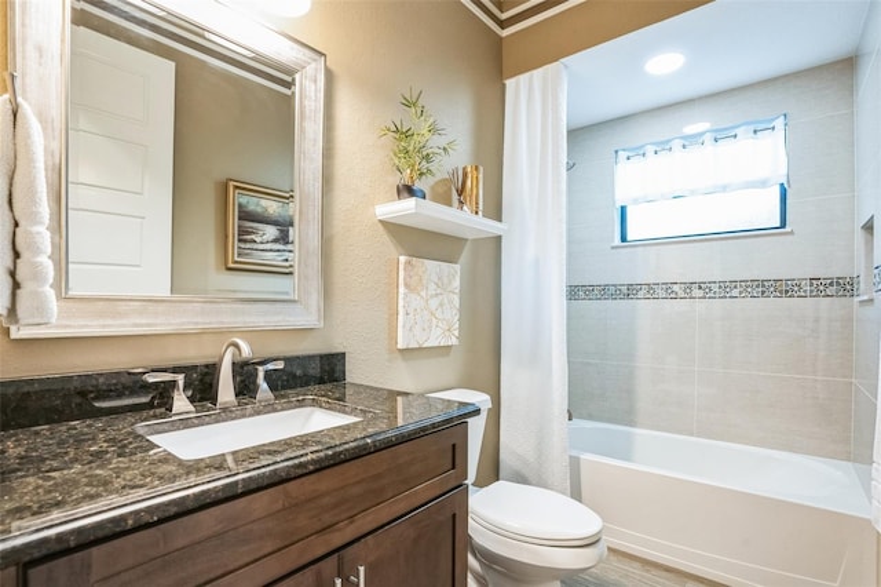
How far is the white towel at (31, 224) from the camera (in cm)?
77.8
